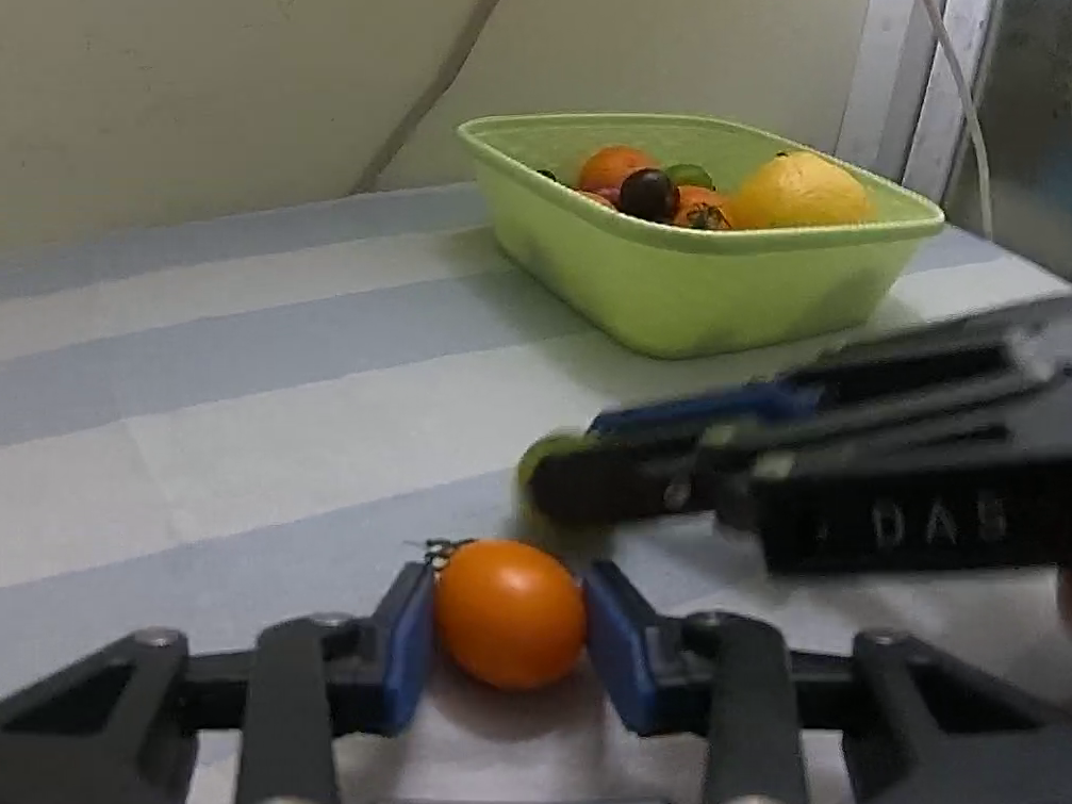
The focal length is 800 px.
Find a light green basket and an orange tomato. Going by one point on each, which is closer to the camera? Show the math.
Light green basket: at (673, 307), depth ≈ 27.0 cm
Orange tomato: at (508, 612), depth ≈ 13.4 cm
Compare the depths: 13.4 < 27.0
Closer: orange tomato
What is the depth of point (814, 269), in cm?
27.5
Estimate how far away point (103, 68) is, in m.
0.329
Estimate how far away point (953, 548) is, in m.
0.098
